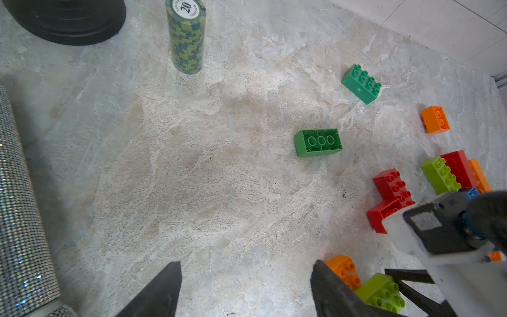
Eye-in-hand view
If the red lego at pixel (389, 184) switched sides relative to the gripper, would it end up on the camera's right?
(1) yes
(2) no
(2)
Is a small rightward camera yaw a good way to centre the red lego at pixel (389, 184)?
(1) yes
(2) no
(1)
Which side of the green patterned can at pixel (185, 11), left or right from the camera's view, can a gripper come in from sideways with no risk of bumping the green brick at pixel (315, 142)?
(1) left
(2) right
(1)
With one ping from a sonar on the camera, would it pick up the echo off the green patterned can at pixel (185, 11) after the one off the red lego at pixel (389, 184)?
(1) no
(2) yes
(1)
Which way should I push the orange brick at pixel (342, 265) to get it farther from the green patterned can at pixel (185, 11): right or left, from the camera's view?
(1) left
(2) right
(2)
